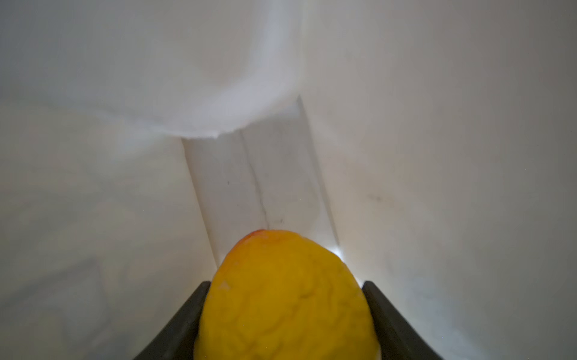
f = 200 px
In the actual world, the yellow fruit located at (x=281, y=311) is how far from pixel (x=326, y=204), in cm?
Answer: Around 9.2 centimeters, point to point.
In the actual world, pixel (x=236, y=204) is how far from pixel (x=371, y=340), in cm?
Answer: Around 10.6 centimeters, point to point.
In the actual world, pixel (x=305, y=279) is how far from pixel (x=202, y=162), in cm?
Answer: Around 10.7 centimeters, point to point.
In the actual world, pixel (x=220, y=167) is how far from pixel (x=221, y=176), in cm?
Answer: Around 0.6 centimeters, point to point.
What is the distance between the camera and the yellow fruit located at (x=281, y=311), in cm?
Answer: That's 6.2 centimeters.
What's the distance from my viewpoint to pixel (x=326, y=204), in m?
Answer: The camera is 0.146 meters from pixel (x=326, y=204).
